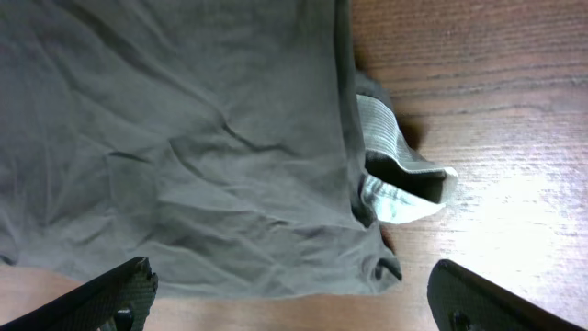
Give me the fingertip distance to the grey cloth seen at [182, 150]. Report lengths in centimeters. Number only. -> 13.5
